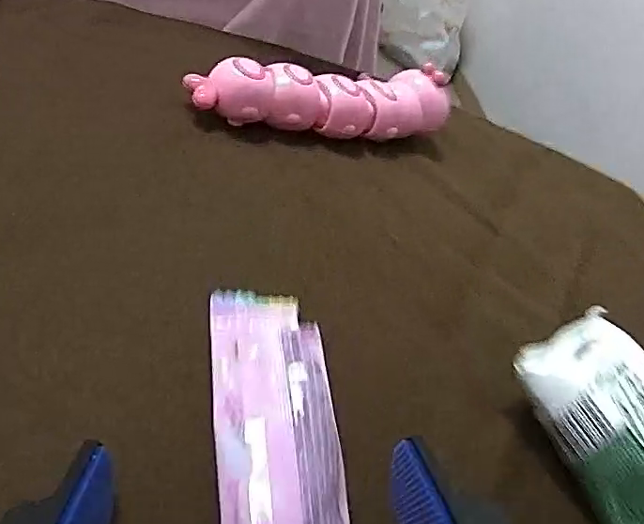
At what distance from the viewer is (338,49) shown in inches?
15.37

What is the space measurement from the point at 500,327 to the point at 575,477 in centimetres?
7.1

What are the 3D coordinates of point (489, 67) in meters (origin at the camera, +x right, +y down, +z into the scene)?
(0.509, -0.583, 1.610)

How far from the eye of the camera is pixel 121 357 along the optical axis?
14.5 cm

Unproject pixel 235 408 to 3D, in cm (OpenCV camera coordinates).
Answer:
(-2.2, 3.7, 14.3)

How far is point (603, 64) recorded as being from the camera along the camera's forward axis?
114.8cm

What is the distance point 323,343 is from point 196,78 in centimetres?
12.5

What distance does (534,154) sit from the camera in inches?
15.61

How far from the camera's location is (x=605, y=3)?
1.14 meters

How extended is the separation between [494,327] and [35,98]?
205 mm

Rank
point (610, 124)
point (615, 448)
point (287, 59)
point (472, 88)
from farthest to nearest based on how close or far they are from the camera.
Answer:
point (472, 88) > point (610, 124) > point (287, 59) > point (615, 448)

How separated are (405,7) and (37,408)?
5.637ft

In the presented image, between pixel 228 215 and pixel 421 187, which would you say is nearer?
pixel 228 215

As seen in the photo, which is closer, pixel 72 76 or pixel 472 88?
pixel 72 76

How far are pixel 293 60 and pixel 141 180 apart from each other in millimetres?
151

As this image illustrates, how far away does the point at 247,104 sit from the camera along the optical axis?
233 millimetres

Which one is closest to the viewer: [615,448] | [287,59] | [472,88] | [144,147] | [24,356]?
[24,356]

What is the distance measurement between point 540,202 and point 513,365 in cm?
15.6

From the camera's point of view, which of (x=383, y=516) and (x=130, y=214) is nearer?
(x=383, y=516)

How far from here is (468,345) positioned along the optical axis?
21.6 cm

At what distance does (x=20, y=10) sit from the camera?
9.24 inches

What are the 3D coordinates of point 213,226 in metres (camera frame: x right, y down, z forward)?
(-0.037, -0.012, 0.194)

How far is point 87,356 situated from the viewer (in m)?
0.14
